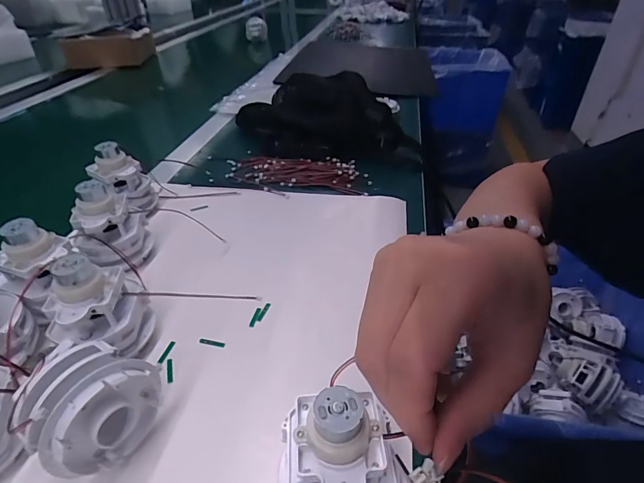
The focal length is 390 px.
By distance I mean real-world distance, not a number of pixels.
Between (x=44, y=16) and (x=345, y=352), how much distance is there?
208.7 centimetres

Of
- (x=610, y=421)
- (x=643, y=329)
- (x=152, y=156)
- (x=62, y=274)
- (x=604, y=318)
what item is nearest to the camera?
(x=62, y=274)

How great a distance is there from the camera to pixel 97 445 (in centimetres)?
22.3

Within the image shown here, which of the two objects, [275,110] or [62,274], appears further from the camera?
[275,110]

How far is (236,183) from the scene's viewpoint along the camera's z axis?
20.71 inches

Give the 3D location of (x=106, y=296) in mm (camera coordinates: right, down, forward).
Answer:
(-157, 40, 284)

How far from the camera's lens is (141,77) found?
3.627 feet

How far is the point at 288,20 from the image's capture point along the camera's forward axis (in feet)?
7.637

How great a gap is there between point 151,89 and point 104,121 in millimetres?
199

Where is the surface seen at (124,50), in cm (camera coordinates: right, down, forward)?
(-51.2, -49.5, 101.2)

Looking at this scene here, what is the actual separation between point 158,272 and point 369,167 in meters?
0.315

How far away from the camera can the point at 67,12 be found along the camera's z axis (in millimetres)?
1680

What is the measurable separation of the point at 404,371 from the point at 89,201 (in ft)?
1.122

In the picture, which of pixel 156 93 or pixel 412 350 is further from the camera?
pixel 156 93

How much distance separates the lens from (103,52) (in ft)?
3.343

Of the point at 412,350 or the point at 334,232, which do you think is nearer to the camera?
the point at 412,350

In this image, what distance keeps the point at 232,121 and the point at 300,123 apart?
22.0cm

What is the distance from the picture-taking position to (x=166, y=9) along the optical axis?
6.435 feet

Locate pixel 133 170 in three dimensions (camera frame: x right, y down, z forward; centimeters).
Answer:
(-21.1, -7.9, 43.7)

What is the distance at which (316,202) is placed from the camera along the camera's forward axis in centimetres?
49.7

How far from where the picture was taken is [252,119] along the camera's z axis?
66.2 cm

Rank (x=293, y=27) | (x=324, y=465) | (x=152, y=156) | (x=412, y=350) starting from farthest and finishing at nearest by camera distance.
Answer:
(x=293, y=27) > (x=152, y=156) > (x=324, y=465) > (x=412, y=350)

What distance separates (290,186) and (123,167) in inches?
7.76
